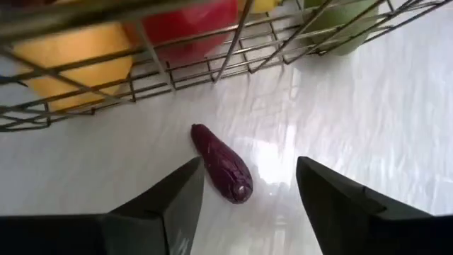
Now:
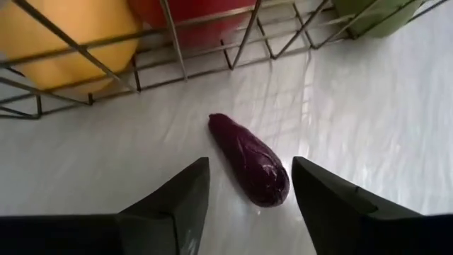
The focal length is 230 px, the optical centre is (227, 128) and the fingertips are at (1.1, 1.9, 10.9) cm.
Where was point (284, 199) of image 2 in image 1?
[248, 197]
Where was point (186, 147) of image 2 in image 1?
[173, 152]
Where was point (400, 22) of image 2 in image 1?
[358, 43]
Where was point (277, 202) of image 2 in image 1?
[242, 199]
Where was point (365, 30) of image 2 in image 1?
[330, 49]
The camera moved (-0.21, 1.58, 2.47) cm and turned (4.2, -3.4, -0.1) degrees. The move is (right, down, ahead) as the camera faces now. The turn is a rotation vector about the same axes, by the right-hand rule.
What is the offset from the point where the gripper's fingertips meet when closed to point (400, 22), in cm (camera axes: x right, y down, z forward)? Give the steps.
In image 1: (358, 43)
Lens distortion: small
Corrected for the turn = (358, 43) rotated by (-4.2, 3.4, 0.1) degrees = (373, 59)
Parallax in y = 59 - 22 = 37 px
Pixels from centre = 59 - 128 = -69 px
Depth = (focal length * move down - pixels from centre * move ahead) / parallax = (230 * 1.58 - (-69) * 2.47) / 37 = (363.4 - (-170.43)) / 37 = 533.83 / 37 = 14.4 cm
Right of the camera ≈ 11.0 cm
Down from the camera ≈ -6.8 cm
Offset = (right, down, depth) - fingertips = (11.0, -6.8, 14.4) - (1.1, 1.9, 10.9) = (9.9, -8.7, 3.5) cm
Between the fingers? no
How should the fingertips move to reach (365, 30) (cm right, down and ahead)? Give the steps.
In image 1: (330, 49)
Lens distortion: small
Corrected for the turn = (330, 49) rotated by (-4.2, 3.4, 0.1) degrees = (344, 66)
Parallax in y = 66 - 30 = 36 px
Pixels from centre = 66 - 128 = -62 px
Depth = (focal length * move down - pixels from centre * move ahead) / parallax = (230 * 1.58 - (-62) * 2.47) / 36 = (363.4 - (-153.14)) / 36 = 516.54 / 36 = 14.3 cm
Right of the camera ≈ 8.7 cm
Down from the camera ≈ -6.2 cm
Offset = (right, down, depth) - fingertips = (8.7, -6.2, 14.3) - (1.1, 1.9, 10.9) = (7.6, -8.1, 3.4) cm
Between the fingers? no
